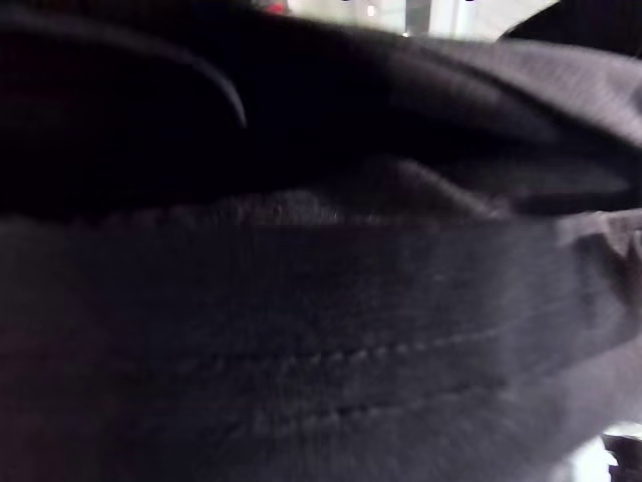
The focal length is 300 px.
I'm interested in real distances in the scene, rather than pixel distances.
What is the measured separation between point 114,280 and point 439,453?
8.6cm

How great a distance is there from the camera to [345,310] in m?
0.077

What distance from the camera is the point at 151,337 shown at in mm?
67

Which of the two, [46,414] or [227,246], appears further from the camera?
[227,246]

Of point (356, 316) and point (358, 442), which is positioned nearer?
point (358, 442)

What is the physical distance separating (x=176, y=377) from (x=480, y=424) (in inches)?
3.01

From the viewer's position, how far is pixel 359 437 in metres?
0.051

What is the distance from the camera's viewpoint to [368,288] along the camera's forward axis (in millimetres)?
78

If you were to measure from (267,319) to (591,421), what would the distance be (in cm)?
10.1

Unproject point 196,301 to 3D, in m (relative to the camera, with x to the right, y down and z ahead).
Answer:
(-0.031, 0.012, 0.072)

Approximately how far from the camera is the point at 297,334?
0.074m

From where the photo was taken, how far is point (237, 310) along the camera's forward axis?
0.073m

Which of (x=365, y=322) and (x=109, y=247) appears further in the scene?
(x=365, y=322)

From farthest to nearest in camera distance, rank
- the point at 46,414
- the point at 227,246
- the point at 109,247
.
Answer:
the point at 227,246, the point at 109,247, the point at 46,414

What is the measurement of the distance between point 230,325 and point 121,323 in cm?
2.2

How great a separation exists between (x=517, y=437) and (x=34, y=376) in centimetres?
10.6

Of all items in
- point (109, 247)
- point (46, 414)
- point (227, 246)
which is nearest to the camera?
point (46, 414)

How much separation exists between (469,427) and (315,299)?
0.163 feet

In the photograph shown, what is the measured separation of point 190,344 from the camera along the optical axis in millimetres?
69

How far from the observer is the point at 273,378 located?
0.063 meters

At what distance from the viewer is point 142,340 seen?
66 mm

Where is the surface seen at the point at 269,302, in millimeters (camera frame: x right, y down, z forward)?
(-15, 13, 74)

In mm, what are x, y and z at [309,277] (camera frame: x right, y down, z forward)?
(-5, 7, 76)
